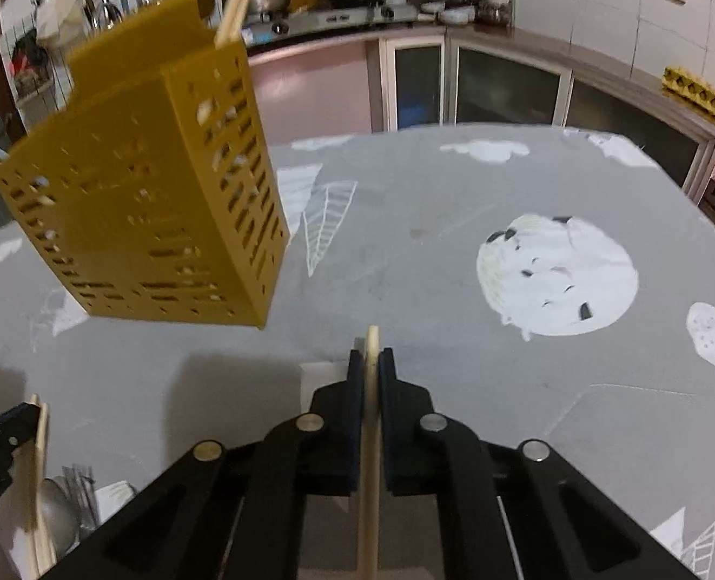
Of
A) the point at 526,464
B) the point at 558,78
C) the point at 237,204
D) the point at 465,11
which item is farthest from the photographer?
the point at 465,11

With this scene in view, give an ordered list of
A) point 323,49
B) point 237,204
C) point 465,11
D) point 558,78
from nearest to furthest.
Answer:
point 237,204 < point 558,78 < point 323,49 < point 465,11

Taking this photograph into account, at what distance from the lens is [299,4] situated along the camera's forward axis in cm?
104.6

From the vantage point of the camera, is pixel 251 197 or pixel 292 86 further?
pixel 292 86

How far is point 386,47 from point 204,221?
1.169 meters

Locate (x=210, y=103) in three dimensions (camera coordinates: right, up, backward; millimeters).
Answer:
(-57, 70, -103)

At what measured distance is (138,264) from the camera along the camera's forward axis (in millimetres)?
138

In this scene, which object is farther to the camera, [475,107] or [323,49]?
[475,107]

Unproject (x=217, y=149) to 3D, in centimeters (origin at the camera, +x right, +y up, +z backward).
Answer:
(-5.5, 5.4, -11.4)

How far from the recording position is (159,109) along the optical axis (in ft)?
0.269

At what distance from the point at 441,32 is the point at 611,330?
133.7 centimetres

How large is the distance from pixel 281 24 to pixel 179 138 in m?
1.037

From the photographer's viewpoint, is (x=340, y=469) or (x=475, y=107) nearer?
(x=340, y=469)

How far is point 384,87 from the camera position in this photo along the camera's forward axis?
1.056 meters

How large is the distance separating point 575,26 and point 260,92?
1.412 meters

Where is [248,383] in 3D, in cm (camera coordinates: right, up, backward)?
(-5.1, -4.4, -14.7)

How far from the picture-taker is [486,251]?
0.182m

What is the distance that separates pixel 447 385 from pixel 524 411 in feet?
0.122

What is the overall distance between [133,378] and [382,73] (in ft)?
3.960

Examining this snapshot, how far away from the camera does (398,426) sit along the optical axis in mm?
80

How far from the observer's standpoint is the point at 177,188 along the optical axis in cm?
10.6

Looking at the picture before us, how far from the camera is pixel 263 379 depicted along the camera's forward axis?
147 millimetres

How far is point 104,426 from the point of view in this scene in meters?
0.130
